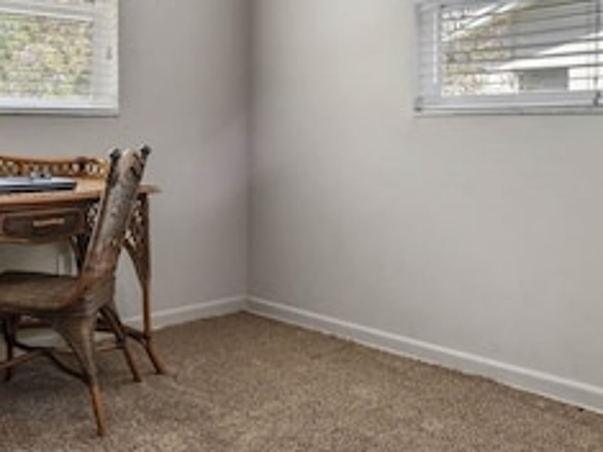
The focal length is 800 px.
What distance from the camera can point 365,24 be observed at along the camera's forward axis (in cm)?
360

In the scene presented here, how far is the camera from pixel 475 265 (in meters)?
3.29

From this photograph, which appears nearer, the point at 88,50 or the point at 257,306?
the point at 88,50

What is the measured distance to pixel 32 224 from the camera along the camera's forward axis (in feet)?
9.27

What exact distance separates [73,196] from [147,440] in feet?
2.90

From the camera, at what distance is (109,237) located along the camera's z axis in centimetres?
269

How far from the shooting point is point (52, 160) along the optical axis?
3453 mm

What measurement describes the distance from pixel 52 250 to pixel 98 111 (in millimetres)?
655

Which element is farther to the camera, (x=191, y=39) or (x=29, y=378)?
(x=191, y=39)

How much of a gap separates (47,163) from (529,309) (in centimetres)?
206

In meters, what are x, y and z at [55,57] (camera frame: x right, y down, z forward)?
(-1.10, -0.76, 3.50)

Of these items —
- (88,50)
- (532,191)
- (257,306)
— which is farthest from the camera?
(257,306)

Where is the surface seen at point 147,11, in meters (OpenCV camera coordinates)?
(-0.75, -1.04, 3.77)

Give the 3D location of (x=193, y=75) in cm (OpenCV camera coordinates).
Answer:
(-55, -76, 398)

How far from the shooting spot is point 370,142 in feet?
12.0

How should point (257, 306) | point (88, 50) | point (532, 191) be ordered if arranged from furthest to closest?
point (257, 306)
point (88, 50)
point (532, 191)

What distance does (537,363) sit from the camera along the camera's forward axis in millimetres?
3124

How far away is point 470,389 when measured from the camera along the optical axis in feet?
10.3

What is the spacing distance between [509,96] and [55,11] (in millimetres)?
1993

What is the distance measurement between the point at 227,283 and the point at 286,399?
52.8 inches

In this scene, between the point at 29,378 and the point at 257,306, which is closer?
the point at 29,378

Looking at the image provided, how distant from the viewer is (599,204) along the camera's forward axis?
2.89 m

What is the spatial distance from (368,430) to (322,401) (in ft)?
0.96
